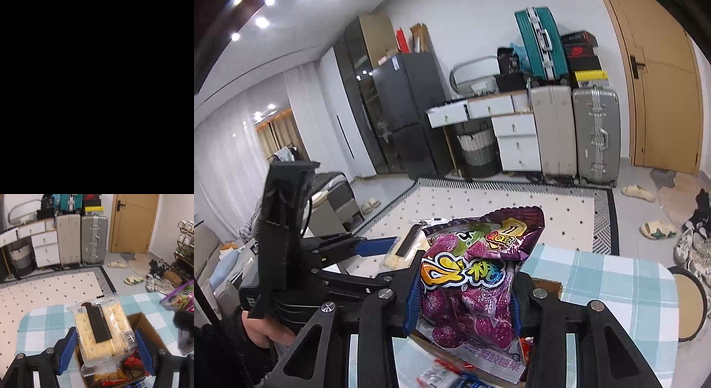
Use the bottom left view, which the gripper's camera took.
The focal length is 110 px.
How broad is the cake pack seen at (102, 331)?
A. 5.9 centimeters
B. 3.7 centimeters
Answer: A
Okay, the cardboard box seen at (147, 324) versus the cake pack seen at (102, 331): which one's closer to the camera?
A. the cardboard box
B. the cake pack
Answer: B
